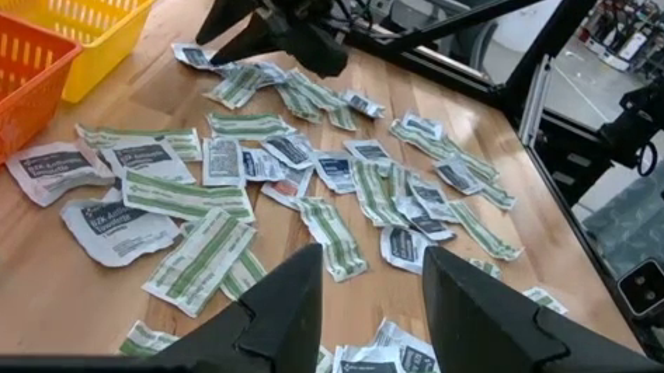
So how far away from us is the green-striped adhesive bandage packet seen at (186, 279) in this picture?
~26.9 centimeters
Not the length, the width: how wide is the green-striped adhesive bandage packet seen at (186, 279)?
~3.5 centimeters
